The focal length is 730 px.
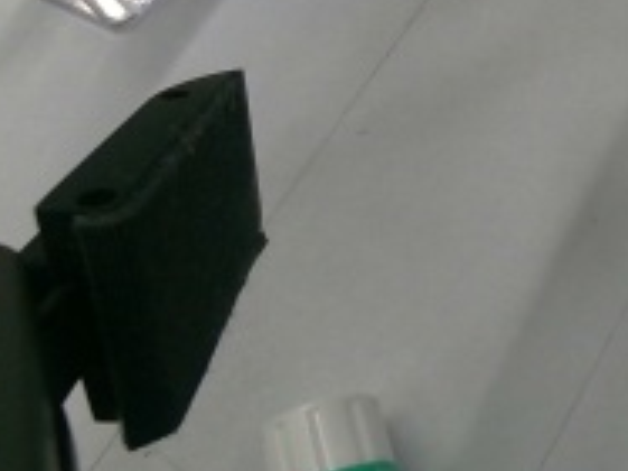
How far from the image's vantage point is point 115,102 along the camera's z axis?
241mm

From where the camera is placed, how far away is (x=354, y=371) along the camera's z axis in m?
0.174

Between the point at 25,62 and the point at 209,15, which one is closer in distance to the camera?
the point at 209,15

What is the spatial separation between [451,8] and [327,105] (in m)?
0.046

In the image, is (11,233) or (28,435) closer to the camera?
(28,435)

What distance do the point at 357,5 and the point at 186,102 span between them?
13.3 cm

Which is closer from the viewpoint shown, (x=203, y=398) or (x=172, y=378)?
(x=172, y=378)

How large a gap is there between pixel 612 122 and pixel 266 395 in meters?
0.108

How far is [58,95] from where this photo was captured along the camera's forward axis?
252mm

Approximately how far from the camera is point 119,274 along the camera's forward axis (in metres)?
0.081

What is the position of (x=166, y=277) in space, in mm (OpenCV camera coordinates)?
(-16, 5, 86)

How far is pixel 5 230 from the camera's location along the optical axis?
23.6 centimetres

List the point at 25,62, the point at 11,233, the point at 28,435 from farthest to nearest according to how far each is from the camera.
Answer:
the point at 25,62 > the point at 11,233 > the point at 28,435

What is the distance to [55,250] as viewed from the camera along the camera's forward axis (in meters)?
0.083

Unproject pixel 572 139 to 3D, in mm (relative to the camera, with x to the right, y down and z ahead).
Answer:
(65, -24, 175)

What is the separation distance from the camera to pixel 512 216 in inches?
6.82

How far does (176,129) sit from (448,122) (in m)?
0.110

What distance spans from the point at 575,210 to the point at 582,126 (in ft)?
0.077

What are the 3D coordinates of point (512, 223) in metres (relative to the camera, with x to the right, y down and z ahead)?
(0.048, -0.003, 0.172)

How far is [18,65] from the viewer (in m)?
0.266

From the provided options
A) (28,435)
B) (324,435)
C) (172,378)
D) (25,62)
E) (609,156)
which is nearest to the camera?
(28,435)

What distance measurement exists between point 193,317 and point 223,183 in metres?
0.019

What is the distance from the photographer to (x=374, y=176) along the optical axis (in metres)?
0.193
